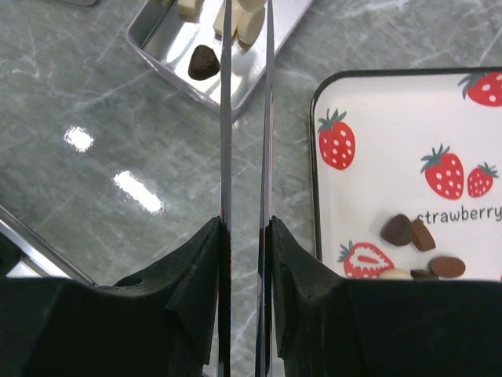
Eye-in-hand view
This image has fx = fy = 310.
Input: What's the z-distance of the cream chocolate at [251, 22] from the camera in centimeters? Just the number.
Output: 29.9
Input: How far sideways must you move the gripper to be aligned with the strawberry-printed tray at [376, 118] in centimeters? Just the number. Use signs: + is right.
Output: +13.4
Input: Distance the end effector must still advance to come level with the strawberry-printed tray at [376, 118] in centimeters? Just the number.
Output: 19.1
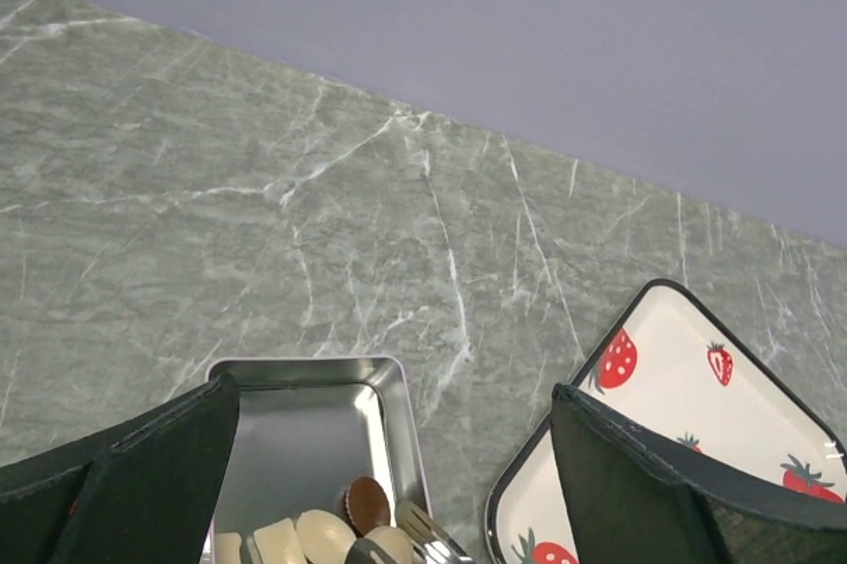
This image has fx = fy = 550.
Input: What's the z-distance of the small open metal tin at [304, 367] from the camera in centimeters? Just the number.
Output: 33.0
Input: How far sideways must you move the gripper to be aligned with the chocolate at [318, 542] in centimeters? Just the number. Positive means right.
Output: -4.7
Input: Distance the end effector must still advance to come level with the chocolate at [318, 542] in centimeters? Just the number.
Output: 1.8
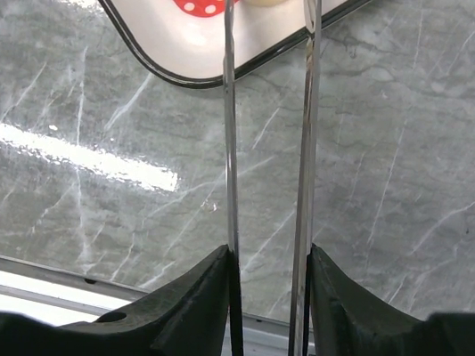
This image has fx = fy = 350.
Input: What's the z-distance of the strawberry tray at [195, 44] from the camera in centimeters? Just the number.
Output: 20.8
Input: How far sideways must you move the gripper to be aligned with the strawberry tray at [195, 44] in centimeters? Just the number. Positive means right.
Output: -4.7
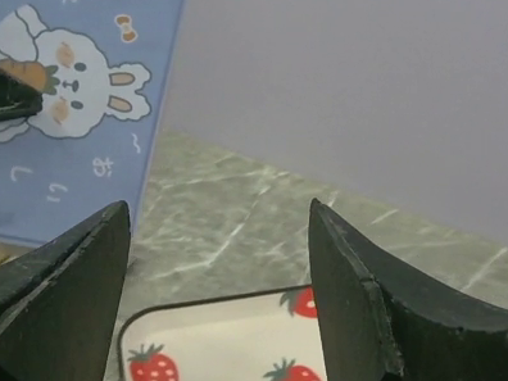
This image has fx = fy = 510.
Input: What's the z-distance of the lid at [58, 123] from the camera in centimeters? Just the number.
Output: 29.7
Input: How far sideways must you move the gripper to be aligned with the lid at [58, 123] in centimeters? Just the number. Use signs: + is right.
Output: -9.9
